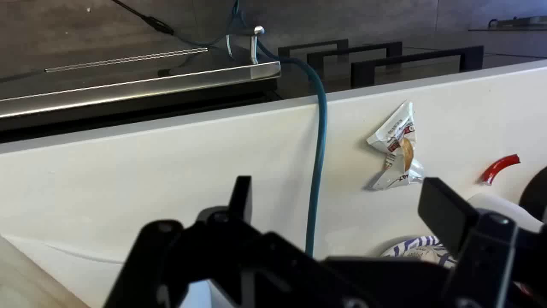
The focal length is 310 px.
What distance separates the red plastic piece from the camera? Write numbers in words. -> forty-two centimetres
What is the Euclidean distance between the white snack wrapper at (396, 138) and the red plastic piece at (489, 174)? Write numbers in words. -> eighteen centimetres
